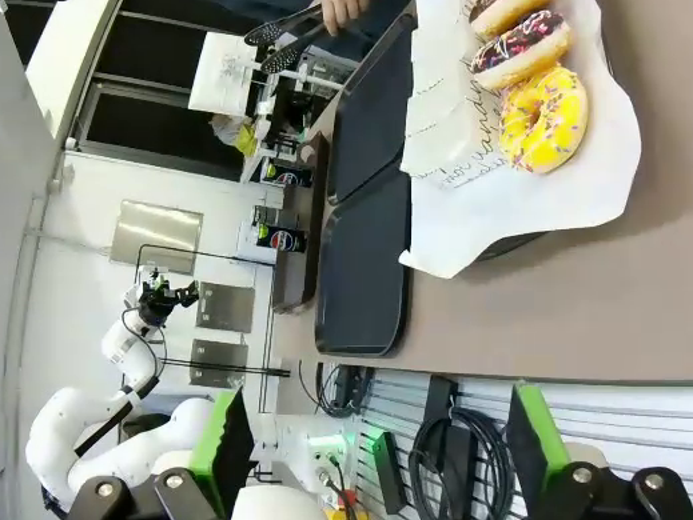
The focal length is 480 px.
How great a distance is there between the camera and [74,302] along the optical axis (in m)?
3.165

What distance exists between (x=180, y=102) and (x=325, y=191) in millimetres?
3233

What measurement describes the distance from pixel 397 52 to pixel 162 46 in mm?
3693

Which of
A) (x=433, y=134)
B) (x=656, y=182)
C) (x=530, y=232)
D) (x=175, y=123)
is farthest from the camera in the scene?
(x=175, y=123)

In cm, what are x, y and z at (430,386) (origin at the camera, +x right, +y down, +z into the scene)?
(13.4, 20.2, 74.8)

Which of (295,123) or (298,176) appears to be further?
(295,123)

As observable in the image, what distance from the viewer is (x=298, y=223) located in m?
1.076

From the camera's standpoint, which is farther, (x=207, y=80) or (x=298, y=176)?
(x=207, y=80)

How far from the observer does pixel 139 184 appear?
11.423 ft

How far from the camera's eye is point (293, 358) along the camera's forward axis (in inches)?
40.11

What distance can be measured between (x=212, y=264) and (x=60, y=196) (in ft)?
4.359

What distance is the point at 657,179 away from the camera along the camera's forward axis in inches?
10.96

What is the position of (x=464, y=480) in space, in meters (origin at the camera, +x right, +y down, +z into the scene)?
(0.165, 0.316, 0.627)

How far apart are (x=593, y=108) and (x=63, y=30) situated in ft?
13.291

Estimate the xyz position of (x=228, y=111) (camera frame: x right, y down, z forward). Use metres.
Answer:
(-0.655, -0.823, 2.545)

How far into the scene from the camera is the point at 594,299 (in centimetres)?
32.3

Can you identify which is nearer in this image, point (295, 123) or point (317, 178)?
point (317, 178)

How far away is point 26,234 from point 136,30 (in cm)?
196.1

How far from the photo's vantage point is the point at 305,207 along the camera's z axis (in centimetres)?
105.3

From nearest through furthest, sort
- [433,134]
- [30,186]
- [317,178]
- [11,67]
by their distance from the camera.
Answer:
1. [433,134]
2. [317,178]
3. [11,67]
4. [30,186]

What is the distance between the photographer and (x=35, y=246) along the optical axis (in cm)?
306.2

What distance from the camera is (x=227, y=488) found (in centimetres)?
10.7

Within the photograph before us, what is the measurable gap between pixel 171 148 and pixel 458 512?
3.665 m
